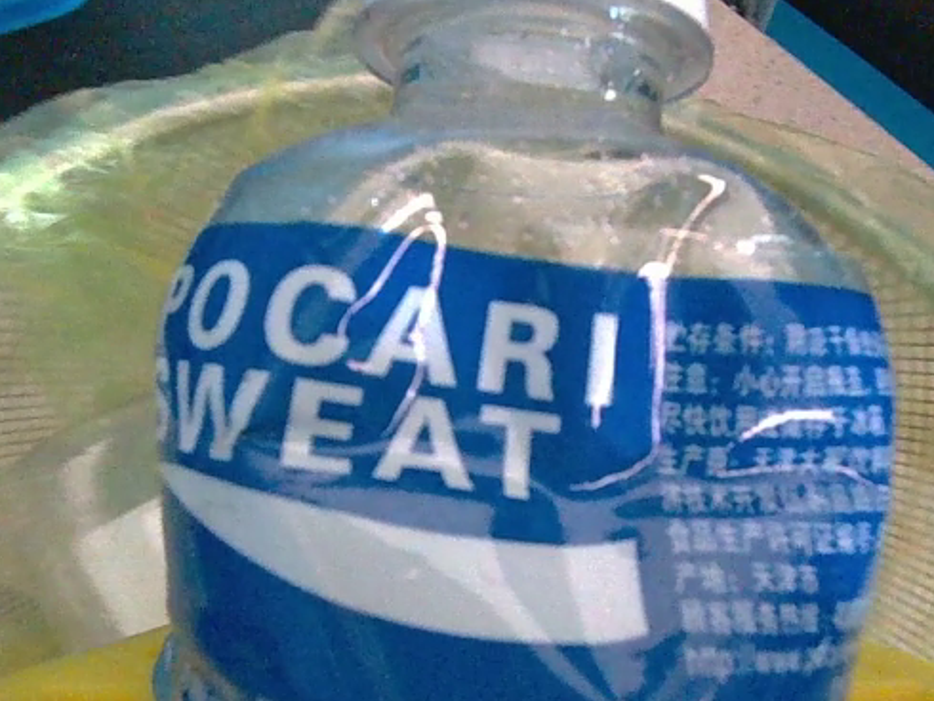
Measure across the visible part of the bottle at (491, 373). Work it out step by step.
True span ≈ 6.2 cm
Endpoints: (157, 373), (889, 373)
Apparent span = 889 − 157 = 732 px
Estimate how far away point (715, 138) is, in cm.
16.2
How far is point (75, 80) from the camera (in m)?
0.418
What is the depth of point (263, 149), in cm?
17.4
